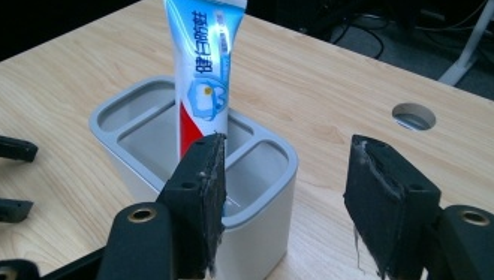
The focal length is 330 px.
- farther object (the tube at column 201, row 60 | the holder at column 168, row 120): holder
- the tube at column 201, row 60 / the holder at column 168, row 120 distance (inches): 2.6
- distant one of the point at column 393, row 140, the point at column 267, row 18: point at column 267, row 18
